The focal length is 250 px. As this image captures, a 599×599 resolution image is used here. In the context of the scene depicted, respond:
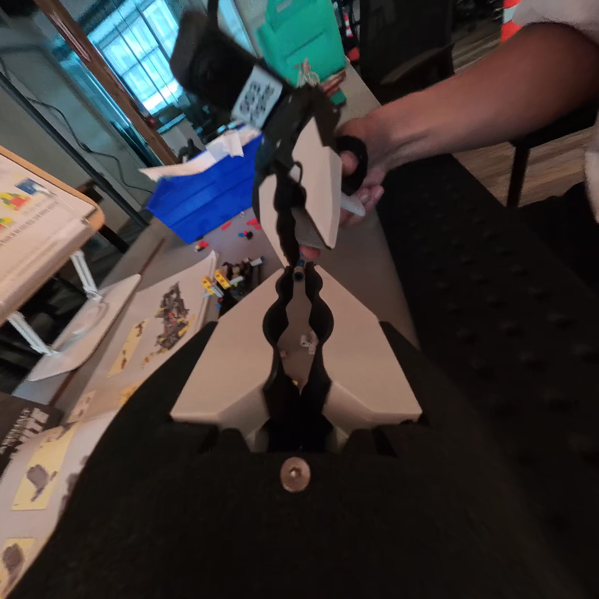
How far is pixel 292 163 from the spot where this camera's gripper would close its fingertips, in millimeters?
110

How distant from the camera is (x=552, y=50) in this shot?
0.229 meters

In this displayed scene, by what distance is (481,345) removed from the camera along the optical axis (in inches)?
6.07

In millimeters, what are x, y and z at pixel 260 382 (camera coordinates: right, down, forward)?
(-11, 24, 72)

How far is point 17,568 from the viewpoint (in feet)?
0.691

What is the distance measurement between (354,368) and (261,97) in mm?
232

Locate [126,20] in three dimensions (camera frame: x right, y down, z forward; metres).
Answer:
(-3.211, -5.195, 4.673)

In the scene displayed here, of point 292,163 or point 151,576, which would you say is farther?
point 292,163

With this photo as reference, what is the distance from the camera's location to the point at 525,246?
18.3 centimetres

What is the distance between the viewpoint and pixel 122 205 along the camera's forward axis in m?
0.754

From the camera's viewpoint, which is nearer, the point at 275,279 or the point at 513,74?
the point at 275,279

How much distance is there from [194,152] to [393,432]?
3.207 feet

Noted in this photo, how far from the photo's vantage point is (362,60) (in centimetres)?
112.0

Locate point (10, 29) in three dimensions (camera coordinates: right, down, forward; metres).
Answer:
(-4.055, -3.784, 3.526)

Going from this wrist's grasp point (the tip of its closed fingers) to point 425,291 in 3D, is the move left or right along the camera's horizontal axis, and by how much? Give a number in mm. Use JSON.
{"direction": "right", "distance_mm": 99}

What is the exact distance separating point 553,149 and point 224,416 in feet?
6.095

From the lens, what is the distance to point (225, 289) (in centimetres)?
28.4

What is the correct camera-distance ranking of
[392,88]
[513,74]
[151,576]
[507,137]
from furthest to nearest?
[392,88]
[507,137]
[513,74]
[151,576]

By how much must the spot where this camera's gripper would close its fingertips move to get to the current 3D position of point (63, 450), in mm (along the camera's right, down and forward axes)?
(-240, 168, 103)

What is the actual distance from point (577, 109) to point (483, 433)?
0.402 metres

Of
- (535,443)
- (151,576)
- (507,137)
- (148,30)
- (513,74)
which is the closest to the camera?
(151,576)

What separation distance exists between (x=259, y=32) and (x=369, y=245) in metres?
1.285

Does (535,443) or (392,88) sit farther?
(392,88)

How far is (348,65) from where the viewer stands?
3.656ft

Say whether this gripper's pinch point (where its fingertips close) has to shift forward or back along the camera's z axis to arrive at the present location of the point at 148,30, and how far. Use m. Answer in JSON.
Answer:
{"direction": "forward", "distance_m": 4.727}

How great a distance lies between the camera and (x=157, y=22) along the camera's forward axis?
491.6cm

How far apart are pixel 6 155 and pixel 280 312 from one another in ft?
2.079
